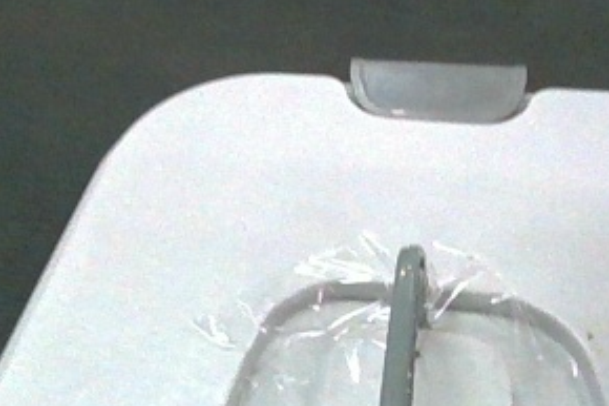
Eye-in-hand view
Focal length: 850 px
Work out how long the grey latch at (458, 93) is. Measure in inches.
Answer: About 2.5 in
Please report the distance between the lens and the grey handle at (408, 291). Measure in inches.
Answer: About 9.4 in
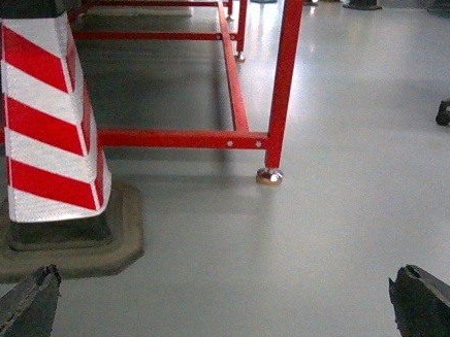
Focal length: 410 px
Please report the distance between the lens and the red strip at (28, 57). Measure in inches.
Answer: About 29.9 in
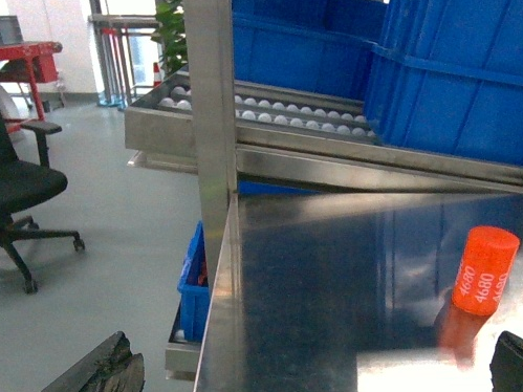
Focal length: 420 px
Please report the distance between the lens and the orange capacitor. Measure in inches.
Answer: About 15.8 in
